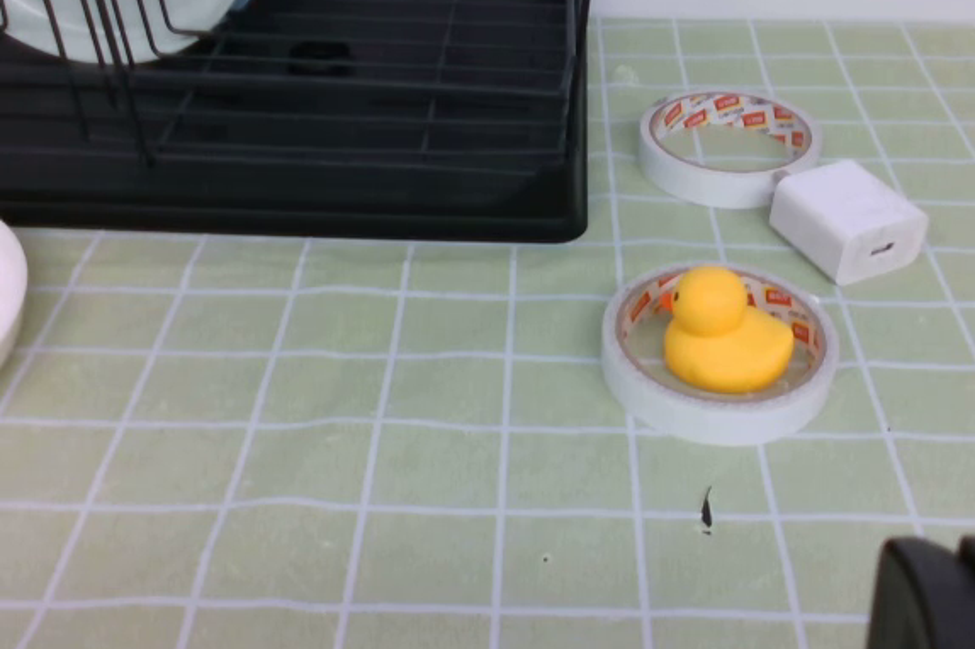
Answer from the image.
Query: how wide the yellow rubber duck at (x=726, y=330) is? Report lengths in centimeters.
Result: 5.2 centimeters.
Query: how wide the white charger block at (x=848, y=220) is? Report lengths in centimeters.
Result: 6.5 centimeters.
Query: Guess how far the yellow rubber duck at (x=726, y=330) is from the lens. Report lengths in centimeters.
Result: 40.7 centimeters.
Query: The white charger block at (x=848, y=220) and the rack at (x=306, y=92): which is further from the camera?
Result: The rack.
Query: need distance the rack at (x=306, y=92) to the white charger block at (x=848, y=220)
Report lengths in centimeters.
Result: 27.5 centimeters.
